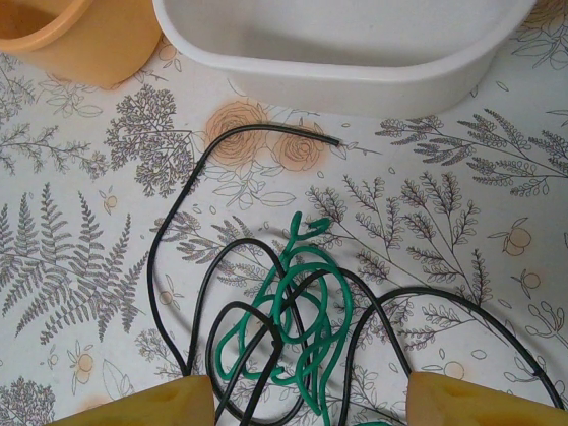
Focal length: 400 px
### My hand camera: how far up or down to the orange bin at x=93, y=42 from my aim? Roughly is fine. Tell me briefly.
Approximately 80mm up.

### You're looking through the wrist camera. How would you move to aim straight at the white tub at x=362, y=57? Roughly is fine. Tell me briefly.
31mm right and 72mm up.

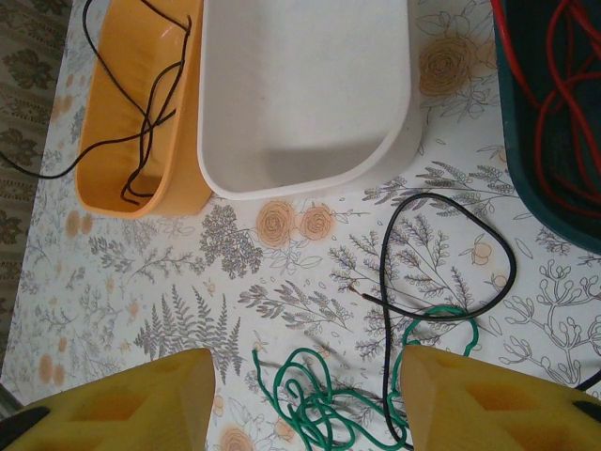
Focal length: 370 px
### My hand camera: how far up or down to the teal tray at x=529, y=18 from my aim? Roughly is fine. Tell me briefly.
Approximately 91mm up.

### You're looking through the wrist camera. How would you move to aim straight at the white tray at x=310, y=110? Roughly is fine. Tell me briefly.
7mm right and 30mm up.

